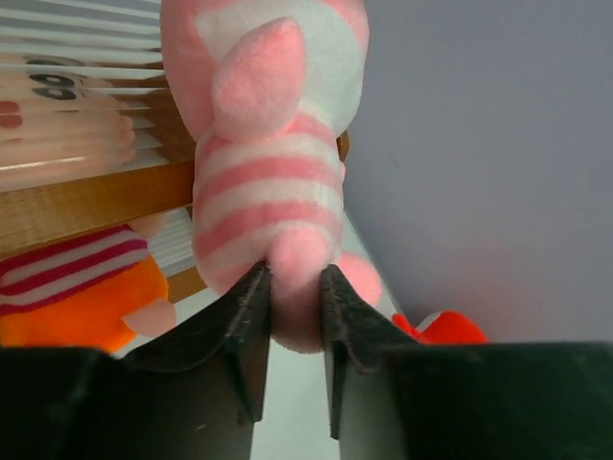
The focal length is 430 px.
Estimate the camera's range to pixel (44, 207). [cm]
Around 14 cm.

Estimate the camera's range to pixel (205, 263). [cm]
Around 15 cm.

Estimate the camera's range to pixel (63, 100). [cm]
Around 20 cm.

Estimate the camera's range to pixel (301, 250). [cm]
Around 13 cm.

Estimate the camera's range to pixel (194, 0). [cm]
Around 14 cm.

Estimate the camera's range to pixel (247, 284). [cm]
Around 12 cm.

